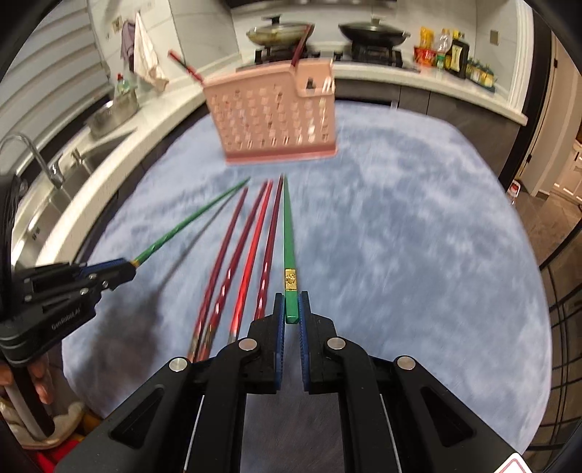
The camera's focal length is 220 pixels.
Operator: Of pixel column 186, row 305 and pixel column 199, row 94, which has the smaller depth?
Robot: Pixel column 186, row 305.
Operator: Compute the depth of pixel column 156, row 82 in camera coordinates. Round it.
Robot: 64 centimetres.
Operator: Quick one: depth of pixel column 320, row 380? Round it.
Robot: 6 centimetres.
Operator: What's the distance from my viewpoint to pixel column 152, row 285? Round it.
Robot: 23 centimetres.
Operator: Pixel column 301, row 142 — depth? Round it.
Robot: 31 centimetres.
